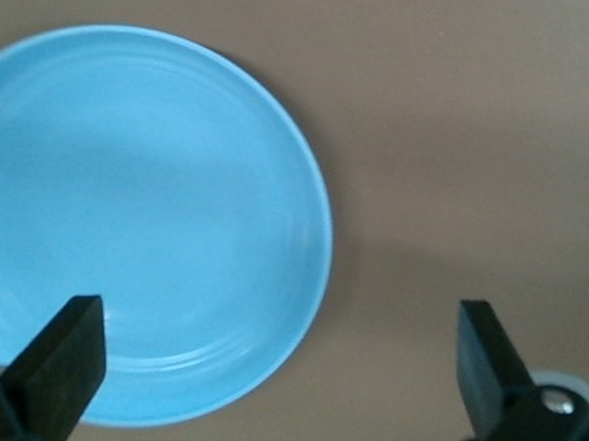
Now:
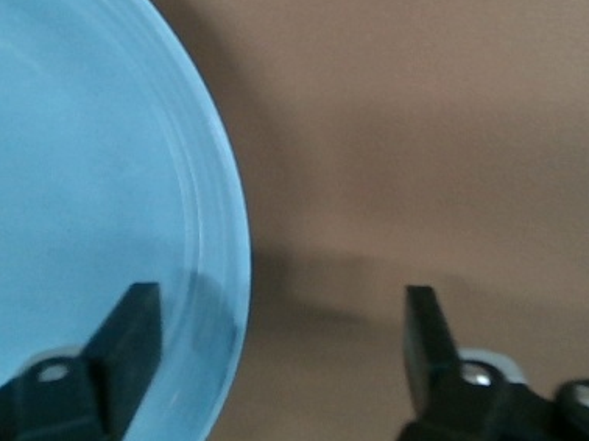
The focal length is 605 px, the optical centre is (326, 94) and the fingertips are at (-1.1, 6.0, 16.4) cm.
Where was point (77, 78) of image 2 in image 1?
[231, 141]
